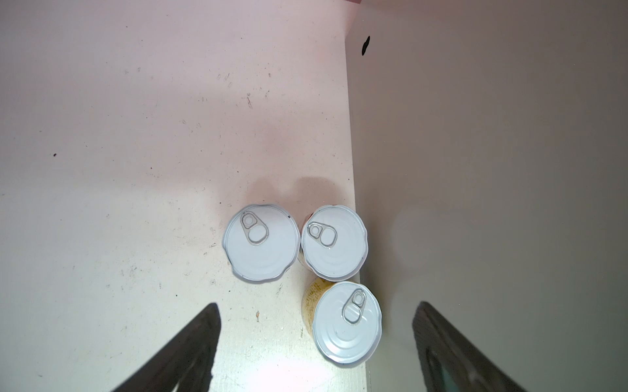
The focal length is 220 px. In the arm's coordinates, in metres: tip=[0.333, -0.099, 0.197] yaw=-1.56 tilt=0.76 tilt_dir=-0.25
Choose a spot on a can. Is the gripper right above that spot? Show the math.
Can: at (262, 236)
Going straight down, the gripper lands at: (277, 277)
Offset right in the picture ≈ -0.021 m
Offset up in the picture ≈ 0.042 m
Picture right, in the arm's axes = (cos(yaw), sin(yaw)) = (cos(-1.56), sin(-1.56)) = (0.011, -1.000)
Picture up, in the arm's axes = (-sin(yaw), cos(yaw)) = (1.000, 0.011)
Move = offset right * picture right + offset up * picture up = -0.021 * (0.011, -1.000) + 0.042 * (1.000, 0.011) = (0.042, 0.021) m
Goal = tip + move = (0.333, -0.099) + (0.042, 0.021) = (0.375, -0.078) m
Distance to move = sqrt(0.042^2 + 0.021^2) = 0.047 m
Lined up (within 0.02 m)? 0.047 >= 0.02, so no
